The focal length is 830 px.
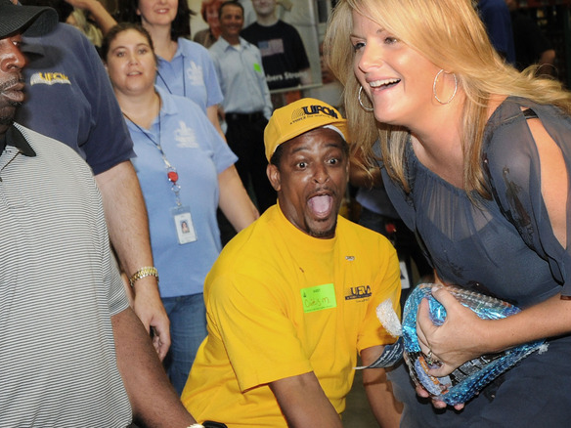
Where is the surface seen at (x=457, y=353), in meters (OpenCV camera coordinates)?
(0.39, 0.32, 1.86)

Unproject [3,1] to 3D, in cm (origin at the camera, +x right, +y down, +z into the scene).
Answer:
(-67, -51, 199)

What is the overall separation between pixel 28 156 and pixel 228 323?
2.57 feet

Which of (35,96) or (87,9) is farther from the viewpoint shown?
(87,9)

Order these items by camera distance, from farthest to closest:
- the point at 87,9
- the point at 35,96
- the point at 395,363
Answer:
1. the point at 87,9
2. the point at 35,96
3. the point at 395,363

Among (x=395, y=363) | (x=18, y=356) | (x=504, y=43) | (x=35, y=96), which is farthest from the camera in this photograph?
(x=504, y=43)

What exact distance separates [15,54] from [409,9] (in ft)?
3.12

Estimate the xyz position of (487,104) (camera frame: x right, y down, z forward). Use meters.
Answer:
(0.47, -0.26, 1.91)

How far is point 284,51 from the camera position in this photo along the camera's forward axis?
231 inches

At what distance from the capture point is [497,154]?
1.79 m

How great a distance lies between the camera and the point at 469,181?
190 cm

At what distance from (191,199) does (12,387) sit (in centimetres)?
190

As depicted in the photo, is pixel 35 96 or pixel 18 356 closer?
pixel 18 356

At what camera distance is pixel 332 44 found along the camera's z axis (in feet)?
7.69

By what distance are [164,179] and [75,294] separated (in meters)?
1.75

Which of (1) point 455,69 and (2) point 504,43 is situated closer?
(1) point 455,69

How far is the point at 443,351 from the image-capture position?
6.14ft

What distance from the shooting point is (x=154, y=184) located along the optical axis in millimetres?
3685

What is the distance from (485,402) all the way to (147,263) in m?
1.34

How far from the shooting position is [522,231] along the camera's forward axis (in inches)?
72.4

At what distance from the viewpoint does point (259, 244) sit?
2.63 meters

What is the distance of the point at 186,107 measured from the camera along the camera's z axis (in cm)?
402

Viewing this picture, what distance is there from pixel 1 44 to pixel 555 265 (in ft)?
4.55
